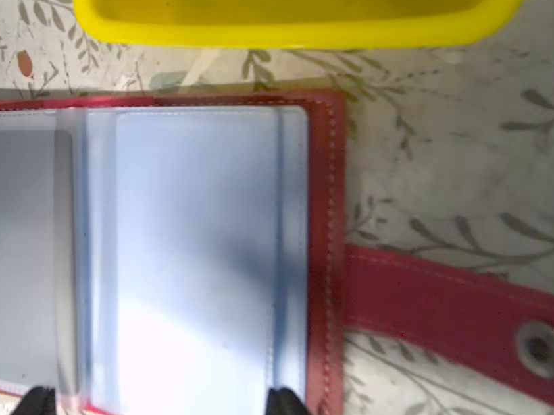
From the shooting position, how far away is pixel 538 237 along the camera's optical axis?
13.5cm

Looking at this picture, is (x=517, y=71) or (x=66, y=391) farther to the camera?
(x=66, y=391)

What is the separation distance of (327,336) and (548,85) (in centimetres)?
8.2

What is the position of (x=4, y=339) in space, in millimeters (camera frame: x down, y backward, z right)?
(46, -152, -99)

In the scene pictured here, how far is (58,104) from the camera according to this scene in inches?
5.68

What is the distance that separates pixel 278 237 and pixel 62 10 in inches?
4.08

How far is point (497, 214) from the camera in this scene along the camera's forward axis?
0.135 m

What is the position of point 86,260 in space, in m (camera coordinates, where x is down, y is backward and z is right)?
(0.017, -0.144, -0.064)

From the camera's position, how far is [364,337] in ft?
0.472

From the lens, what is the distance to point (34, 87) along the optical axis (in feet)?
0.485

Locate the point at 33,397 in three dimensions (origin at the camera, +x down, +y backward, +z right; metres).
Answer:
(0.035, -0.084, -0.047)

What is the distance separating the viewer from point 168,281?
0.141 metres

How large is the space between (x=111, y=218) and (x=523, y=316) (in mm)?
113

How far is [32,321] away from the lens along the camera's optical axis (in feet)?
0.489

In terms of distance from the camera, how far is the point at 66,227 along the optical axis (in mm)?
143

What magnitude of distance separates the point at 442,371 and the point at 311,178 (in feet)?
0.196

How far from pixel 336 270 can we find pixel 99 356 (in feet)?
0.267

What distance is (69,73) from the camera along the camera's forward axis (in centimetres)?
14.5

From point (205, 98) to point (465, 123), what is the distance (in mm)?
71
